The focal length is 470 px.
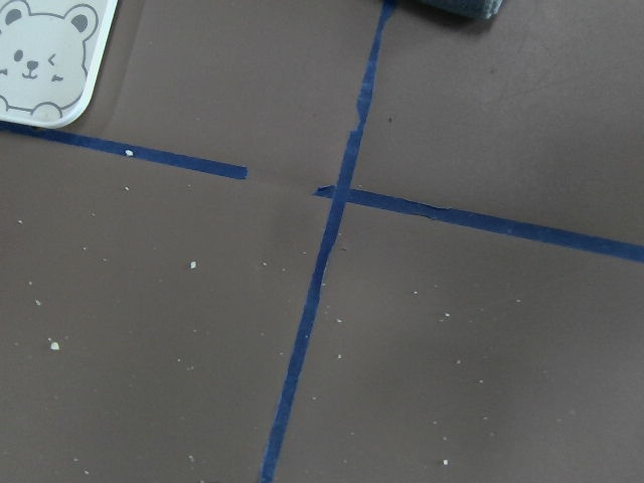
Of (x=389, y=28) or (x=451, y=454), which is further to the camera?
(x=389, y=28)

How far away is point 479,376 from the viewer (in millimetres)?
292

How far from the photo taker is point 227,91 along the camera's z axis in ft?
1.16

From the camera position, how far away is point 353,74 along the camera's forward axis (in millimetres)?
334

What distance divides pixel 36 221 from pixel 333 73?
265mm

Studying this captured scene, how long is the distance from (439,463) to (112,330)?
0.819 feet

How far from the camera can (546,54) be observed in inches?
12.11

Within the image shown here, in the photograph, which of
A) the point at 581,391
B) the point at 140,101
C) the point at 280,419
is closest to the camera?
the point at 581,391

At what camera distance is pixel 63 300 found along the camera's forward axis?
1.190 feet

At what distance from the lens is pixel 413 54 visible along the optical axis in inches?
12.88

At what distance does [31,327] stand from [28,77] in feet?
0.69

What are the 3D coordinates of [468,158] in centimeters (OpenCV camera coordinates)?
(9.7, -5.4, 31.0)

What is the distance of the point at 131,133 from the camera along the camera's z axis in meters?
0.37

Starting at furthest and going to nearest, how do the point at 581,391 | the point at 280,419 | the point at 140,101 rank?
the point at 140,101
the point at 280,419
the point at 581,391

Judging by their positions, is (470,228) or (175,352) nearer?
(470,228)

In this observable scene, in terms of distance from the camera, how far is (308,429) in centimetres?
31.1

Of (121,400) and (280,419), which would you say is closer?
(280,419)

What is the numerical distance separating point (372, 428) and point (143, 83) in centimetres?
31.1

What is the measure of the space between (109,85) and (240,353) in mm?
242

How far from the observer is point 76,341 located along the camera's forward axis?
356 millimetres

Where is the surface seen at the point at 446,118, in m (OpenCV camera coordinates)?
(0.084, -0.083, 0.316)

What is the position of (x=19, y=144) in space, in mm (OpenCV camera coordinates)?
(-255, -80, 390)

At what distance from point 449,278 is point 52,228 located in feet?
1.01
